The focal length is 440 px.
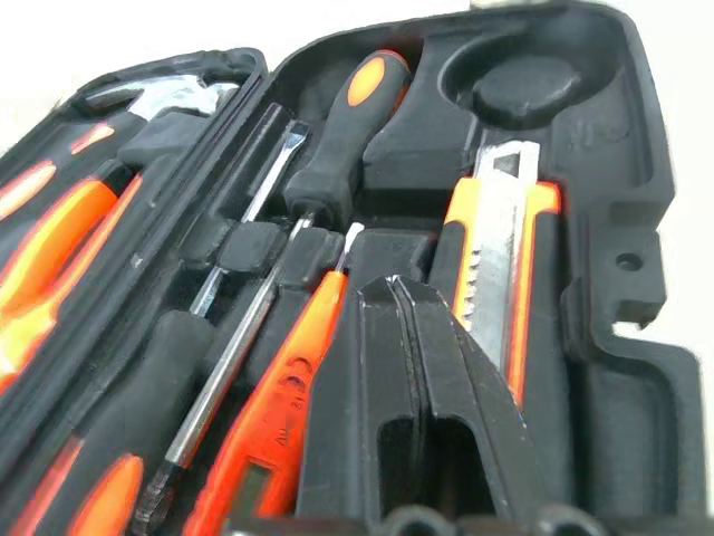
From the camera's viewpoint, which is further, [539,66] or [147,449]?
[539,66]

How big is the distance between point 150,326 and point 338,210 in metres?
0.068

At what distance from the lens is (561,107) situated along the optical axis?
144mm

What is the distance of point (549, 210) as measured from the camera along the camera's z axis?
114mm

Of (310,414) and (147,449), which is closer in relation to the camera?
(310,414)

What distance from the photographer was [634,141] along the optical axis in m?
0.112

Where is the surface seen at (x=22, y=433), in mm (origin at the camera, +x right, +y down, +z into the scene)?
(-86, 42, 112)

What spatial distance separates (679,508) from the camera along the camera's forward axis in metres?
0.068

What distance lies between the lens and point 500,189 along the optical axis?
12.3cm

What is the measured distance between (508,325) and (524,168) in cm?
5.2

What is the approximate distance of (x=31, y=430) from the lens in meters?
0.112

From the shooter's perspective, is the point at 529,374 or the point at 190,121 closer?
the point at 529,374

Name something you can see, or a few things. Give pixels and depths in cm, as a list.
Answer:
- slim red screwdriver (292, 386): 10.4 cm

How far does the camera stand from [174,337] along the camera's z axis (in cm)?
12.2

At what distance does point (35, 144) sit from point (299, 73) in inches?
6.21

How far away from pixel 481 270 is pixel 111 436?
99mm

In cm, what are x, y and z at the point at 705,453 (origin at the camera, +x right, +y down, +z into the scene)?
(5.6, 2.9, 6.9)

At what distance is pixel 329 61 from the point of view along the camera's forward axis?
0.198 metres
